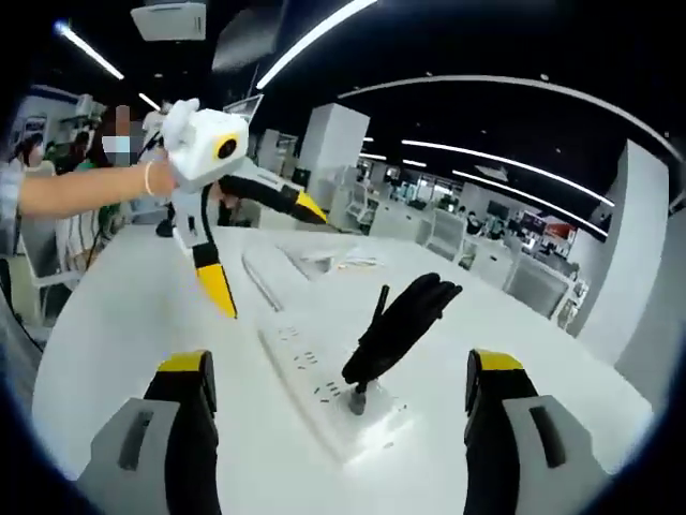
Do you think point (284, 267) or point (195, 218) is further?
point (284, 267)

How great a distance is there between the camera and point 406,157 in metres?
4.766

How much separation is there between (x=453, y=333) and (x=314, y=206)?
1.122 feet

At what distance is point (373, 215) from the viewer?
10.406 feet

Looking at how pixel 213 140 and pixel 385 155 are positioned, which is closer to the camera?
pixel 213 140

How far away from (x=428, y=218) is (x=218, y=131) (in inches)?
107.00

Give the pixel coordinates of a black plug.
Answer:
(357, 399)

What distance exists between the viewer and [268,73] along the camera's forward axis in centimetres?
266.3

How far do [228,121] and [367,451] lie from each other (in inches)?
12.86

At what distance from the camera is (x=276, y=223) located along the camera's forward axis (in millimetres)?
2088

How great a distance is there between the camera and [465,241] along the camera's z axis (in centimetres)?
213.8

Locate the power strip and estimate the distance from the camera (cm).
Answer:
(322, 380), 20.1 cm

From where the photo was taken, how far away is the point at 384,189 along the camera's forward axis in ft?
15.123

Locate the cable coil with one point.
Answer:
(402, 322)

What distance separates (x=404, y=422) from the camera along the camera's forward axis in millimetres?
191

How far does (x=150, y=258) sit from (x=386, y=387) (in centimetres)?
48.0

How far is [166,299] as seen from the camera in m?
0.264

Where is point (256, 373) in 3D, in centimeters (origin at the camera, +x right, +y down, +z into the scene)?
(-9.3, 12.9, 21.3)

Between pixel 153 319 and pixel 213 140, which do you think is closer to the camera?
pixel 213 140

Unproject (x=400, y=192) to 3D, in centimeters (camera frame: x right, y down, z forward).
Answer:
(122.3, -132.4, 447.4)
